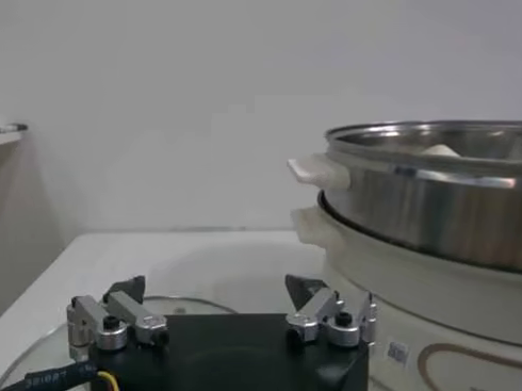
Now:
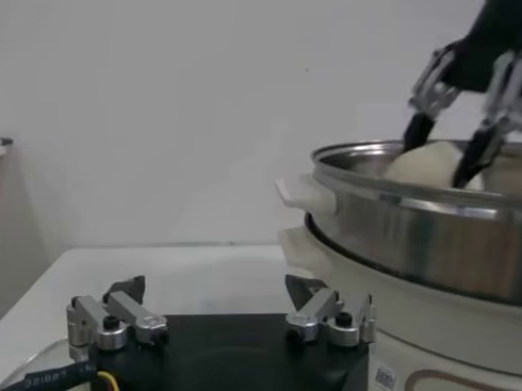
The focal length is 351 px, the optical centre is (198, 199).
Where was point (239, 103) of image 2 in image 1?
[251, 87]
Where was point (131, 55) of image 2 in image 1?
[144, 39]
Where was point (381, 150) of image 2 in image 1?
[396, 132]
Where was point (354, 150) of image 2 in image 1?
[368, 132]
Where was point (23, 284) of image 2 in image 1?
[39, 267]
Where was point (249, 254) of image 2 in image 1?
[261, 238]
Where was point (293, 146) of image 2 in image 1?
[306, 130]
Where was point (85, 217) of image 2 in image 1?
[99, 201]
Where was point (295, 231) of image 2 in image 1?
[308, 210]
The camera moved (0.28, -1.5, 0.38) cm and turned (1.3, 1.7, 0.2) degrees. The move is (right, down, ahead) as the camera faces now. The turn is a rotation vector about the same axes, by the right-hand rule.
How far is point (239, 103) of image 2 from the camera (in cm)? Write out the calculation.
Match in image 1: (251, 87)
Lens distortion: small
With the camera's turn undone = (251, 87) rotated by (-1.3, -1.7, -0.2) degrees = (240, 96)
Parallax in y = 96 - 103 = -7 px, too small to triangulate
Depth by eye ≈ 62.4 cm
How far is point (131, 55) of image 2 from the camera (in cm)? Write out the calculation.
Match in image 1: (144, 39)
Lens distortion: small
With the camera's turn undone = (144, 39) rotated by (-1.3, -1.7, -0.2) degrees = (133, 48)
Parallax in y = 48 - 55 = -7 px, too small to triangulate
Depth by eye ≈ 61.0 cm
